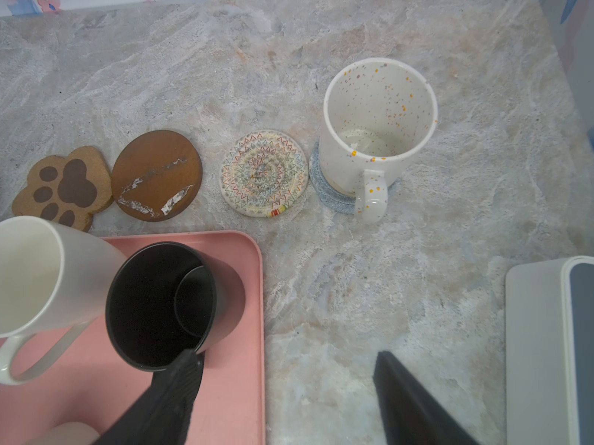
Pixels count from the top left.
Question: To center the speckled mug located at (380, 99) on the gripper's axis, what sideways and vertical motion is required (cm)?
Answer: 8.8 to the right; 7.9 up

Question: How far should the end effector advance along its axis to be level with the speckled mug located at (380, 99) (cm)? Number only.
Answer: 21.1

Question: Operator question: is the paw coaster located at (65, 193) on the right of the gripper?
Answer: nope

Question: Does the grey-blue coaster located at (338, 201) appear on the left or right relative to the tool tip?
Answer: right

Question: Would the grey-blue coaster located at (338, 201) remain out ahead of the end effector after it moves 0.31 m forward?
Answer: nope

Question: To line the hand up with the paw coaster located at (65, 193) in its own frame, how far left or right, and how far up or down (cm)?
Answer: 28.2 to the left; 2.2 down

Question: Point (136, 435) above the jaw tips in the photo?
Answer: nope

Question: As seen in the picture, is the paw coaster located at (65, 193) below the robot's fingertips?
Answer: nope

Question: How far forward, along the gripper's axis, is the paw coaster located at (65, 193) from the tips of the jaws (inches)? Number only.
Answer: 9.1

